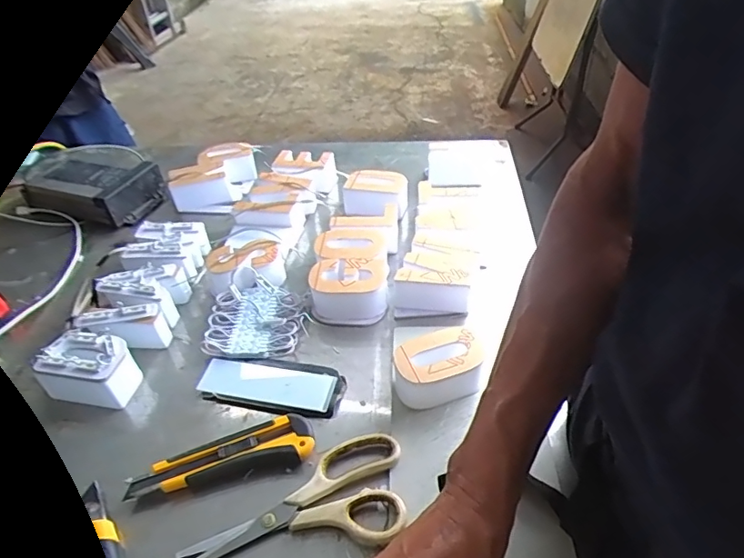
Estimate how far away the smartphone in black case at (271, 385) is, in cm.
51.2
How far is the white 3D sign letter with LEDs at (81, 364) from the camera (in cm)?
51.7
